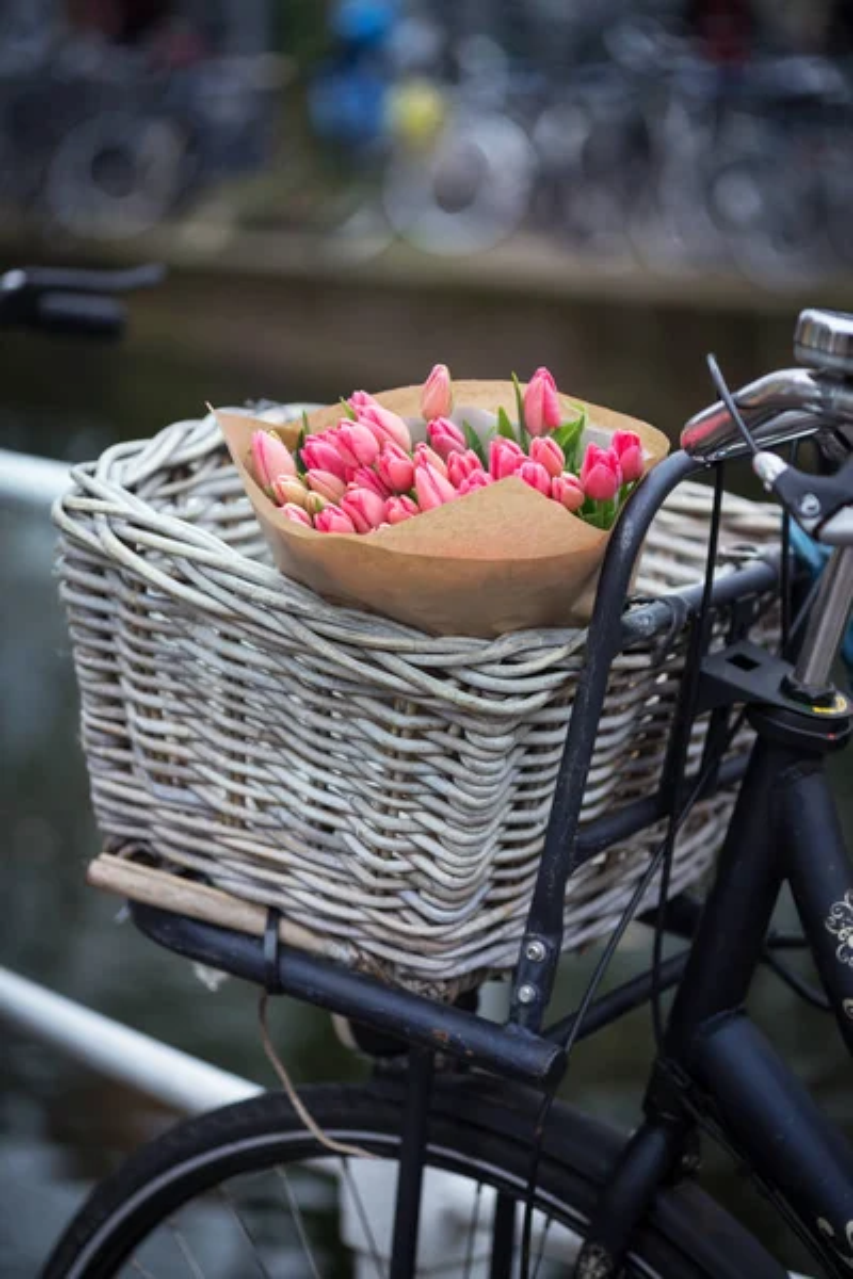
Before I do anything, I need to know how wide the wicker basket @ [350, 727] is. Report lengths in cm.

46.6 cm

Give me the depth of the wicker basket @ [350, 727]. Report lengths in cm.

163.9 cm

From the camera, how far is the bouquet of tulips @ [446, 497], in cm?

161.0 cm

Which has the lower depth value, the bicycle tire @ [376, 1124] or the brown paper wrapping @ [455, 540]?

the brown paper wrapping

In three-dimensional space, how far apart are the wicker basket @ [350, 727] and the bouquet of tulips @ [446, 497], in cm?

16.6 cm

